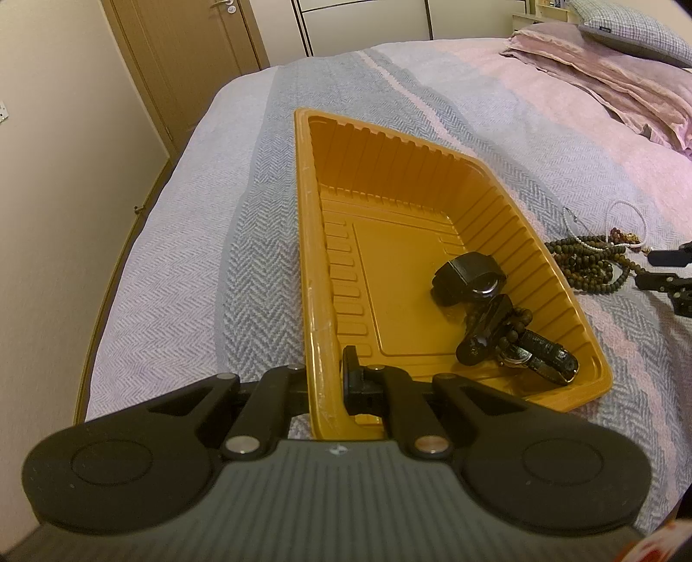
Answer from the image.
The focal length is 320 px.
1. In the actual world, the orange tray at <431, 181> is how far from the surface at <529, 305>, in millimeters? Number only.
155
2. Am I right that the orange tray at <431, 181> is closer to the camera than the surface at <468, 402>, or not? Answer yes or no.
No.
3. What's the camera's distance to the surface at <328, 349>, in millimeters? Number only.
110
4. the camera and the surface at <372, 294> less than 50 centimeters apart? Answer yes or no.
Yes.
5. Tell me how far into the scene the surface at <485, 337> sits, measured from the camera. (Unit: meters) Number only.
0.193
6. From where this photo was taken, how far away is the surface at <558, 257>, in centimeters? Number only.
25.0
